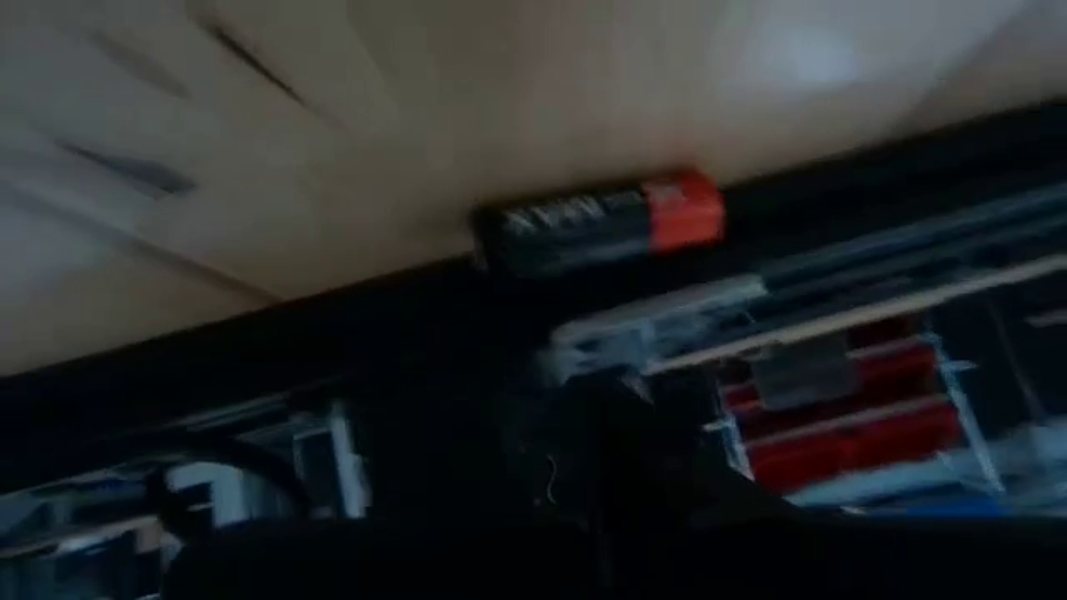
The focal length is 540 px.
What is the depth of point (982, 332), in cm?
311.9
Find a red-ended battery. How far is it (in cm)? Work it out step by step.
Pixel: (557, 234)
Opposite edges: (478, 248), (723, 205)
Size in pixels = √((723 − 478)² + (248 − 205)²) = 249 px
Physical size ≈ 4.9 cm
Distance = focal length × physical size ÷ size in pixels = 540 × 4.9 ÷ 249 = 10.6 cm
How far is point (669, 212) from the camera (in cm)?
10.5
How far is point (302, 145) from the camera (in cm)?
7.1
